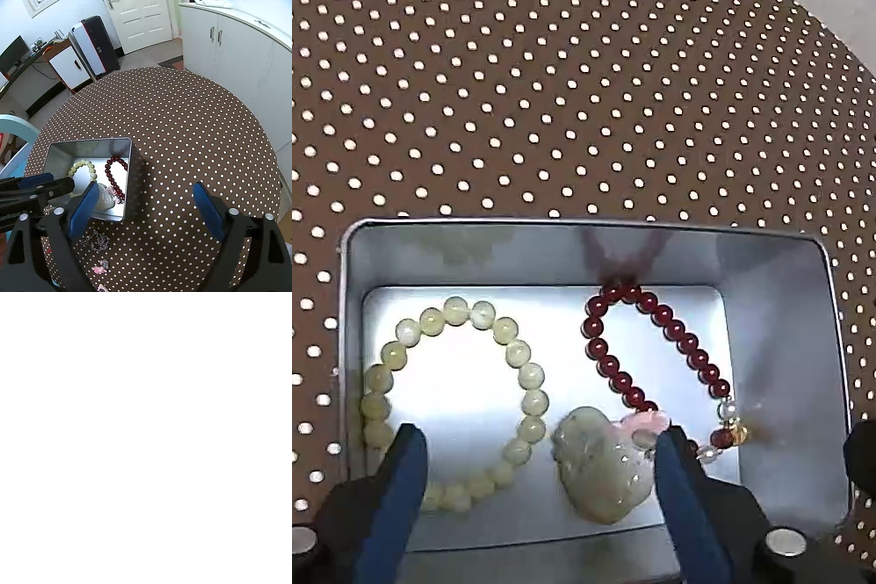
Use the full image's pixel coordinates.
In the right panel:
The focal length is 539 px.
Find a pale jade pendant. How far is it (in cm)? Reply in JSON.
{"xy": [597, 462], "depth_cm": 18.4}
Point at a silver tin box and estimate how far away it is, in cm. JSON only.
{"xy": [821, 300], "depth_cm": 16.9}
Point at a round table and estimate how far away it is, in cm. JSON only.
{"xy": [453, 88], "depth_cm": 21.1}
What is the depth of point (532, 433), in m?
0.185
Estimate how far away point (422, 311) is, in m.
0.186
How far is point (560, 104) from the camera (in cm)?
22.2
